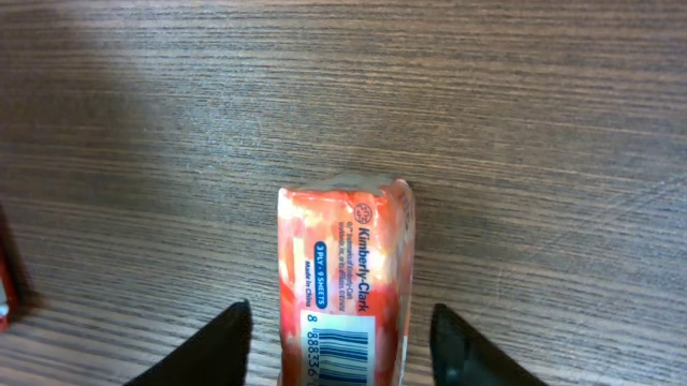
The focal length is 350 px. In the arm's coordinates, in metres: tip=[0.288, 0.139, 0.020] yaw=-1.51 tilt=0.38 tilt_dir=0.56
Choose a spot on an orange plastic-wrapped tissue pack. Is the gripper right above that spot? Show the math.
Orange plastic-wrapped tissue pack: at (344, 257)
Going straight down, the gripper lands at: (339, 319)
Offset right in the picture: about 0.005 m
Offset up in the picture: about 0.024 m
Picture right, in the arm's axes = (cos(yaw), sin(yaw)) = (cos(-1.51), sin(-1.51)) = (0.061, -0.998)
Picture up, in the arm's axes = (-sin(yaw), cos(yaw)) = (0.998, 0.061)
Move = offset right * picture right + offset up * picture up = 0.005 * (0.061, -0.998) + 0.024 * (0.998, 0.061) = (0.024, -0.004) m
New position = tip + move = (0.288, 0.139) + (0.024, -0.004) = (0.312, 0.135) m
Distance to move = sqrt(0.024^2 + (-0.004)^2) = 0.024 m
Lined up (within 0.02 m)? 0.024 >= 0.02, so no
